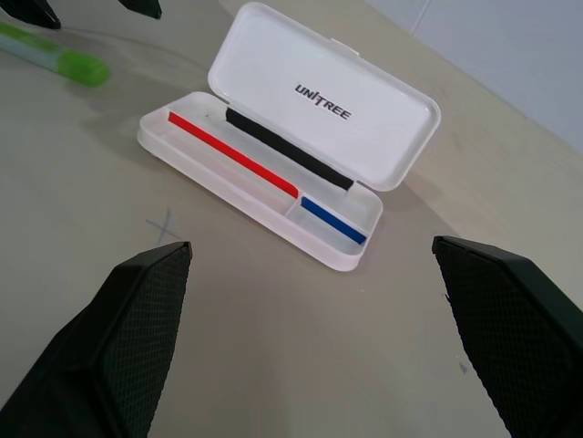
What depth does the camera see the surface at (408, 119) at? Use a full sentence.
From the lens, the surface at (408, 119) is about 10.8 inches away.

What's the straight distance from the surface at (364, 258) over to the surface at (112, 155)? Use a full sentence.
In the real scene, the surface at (364, 258) and the surface at (112, 155) are separated by 8.4 inches, point to point.

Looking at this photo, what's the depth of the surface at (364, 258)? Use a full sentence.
The camera is separated from the surface at (364, 258) by 11.5 inches.

